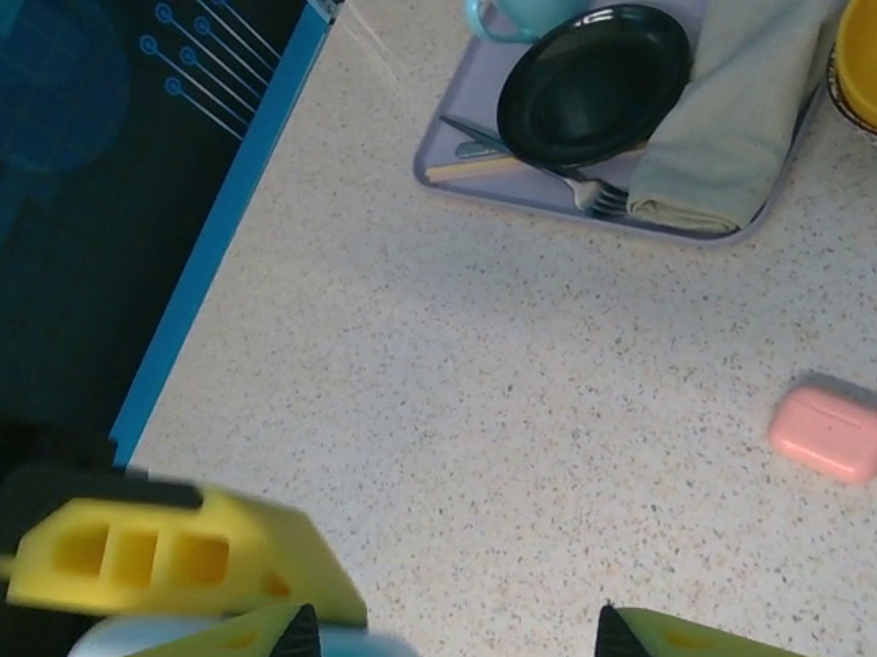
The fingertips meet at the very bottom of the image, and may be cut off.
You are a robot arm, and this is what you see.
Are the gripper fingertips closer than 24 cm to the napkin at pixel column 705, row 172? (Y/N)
N.
